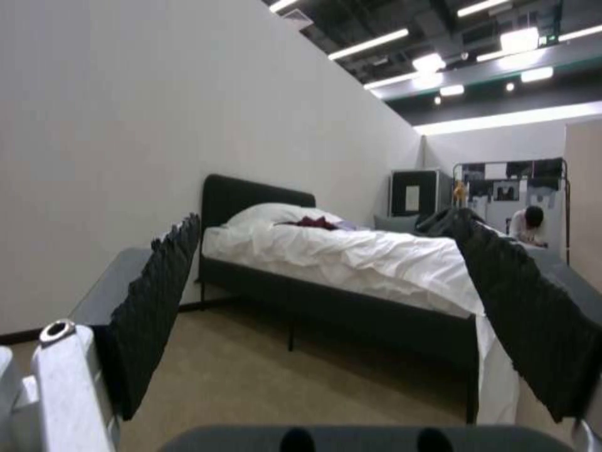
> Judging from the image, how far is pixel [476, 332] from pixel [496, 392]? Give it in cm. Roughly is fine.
Around 17 centimeters, point to point.
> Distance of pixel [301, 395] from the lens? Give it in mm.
1397 millimeters from the camera.
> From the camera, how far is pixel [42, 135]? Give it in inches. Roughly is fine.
It's 69 inches away.
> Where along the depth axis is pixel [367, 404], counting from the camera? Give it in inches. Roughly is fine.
Close to 53 inches.
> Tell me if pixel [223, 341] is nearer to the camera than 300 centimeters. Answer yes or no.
yes
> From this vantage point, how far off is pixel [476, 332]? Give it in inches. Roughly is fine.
Pixel [476, 332] sits about 48 inches away.
